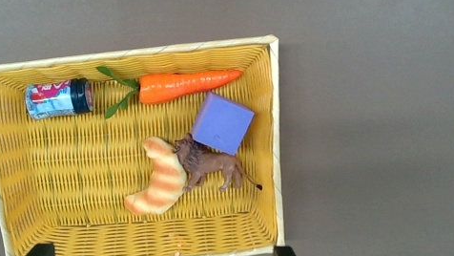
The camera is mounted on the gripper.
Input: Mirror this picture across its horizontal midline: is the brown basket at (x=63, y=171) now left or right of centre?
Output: left
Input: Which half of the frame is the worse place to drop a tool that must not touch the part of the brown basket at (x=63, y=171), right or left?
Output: left
